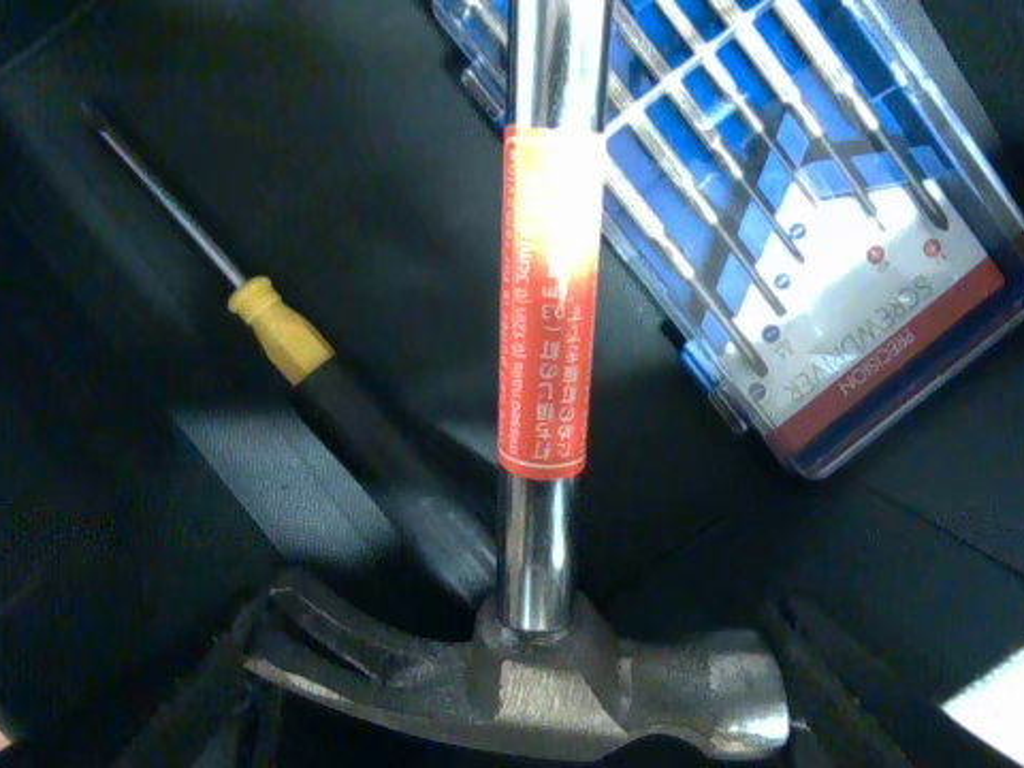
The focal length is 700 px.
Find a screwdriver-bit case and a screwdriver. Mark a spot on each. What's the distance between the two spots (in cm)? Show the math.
Screwdriver-bit case: pixel (826, 242), depth ≈ 15.6 cm
Screwdriver: pixel (365, 429), depth ≈ 14.6 cm
Offset across the image ≈ 11.0 cm
Depth offset = 15.6 - 14.6 = 1.0 cm
Distance = √(offset across the image² + depth offset²) = √(11.0² + 1.0²) = 11.0 cm
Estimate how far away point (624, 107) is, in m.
0.150
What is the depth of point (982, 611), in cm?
9.8
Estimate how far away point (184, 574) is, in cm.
12.8
